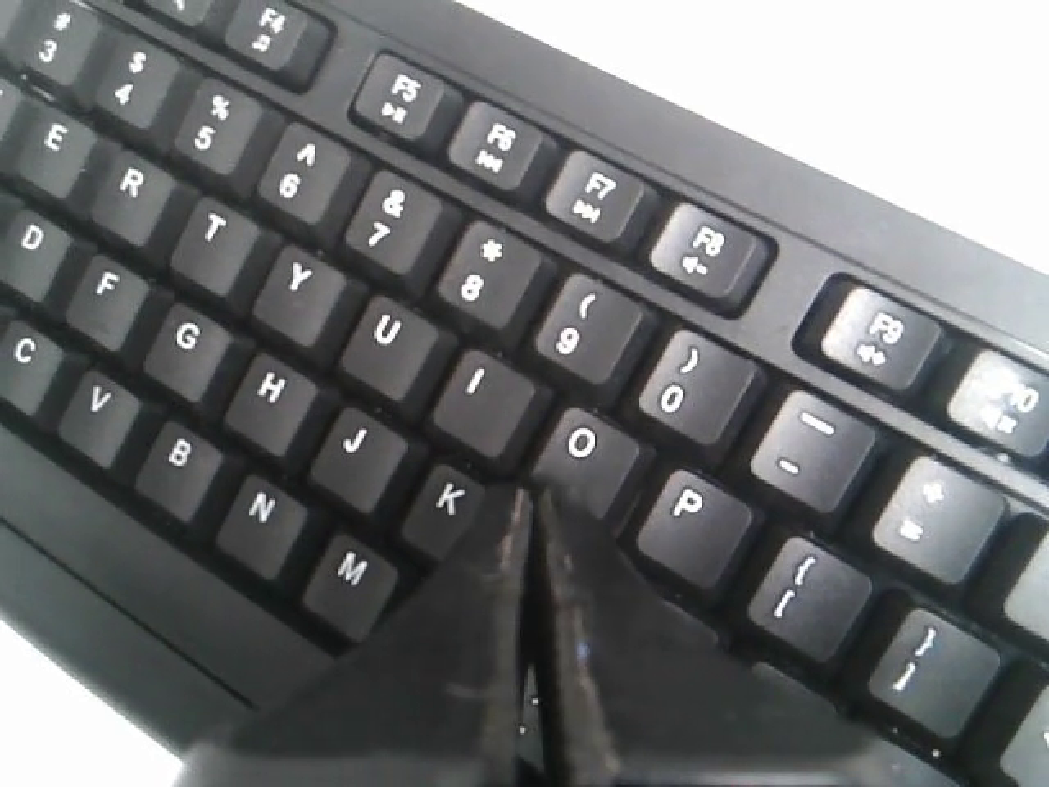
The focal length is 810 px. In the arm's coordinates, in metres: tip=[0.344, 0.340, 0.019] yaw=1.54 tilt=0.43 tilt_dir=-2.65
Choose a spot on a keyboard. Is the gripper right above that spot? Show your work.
Keyboard: at (348, 269)
Spot straight below the gripper: (546, 571)
Offset right in the picture: about -0.038 m
Offset up in the picture: about 0.049 m
Picture right, in the arm's axes = (cos(yaw), sin(yaw)) = (cos(1.54), sin(1.54)) = (0.031, 1.000)
Picture up, in the arm's axes = (-sin(yaw), cos(yaw)) = (-1.000, 0.031)
Move = offset right * picture right + offset up * picture up = -0.038 * (0.031, 1.000) + 0.049 * (-1.000, 0.031) = (-0.050, -0.036) m
Target = tip + move = (0.344, 0.340) + (-0.050, -0.036) = (0.294, 0.304) m
Distance to move = sqrt((-0.050)^2 + (-0.036)^2) = 0.062 m
Lined up (within 0.02 m)? 0.062 >= 0.02, so no
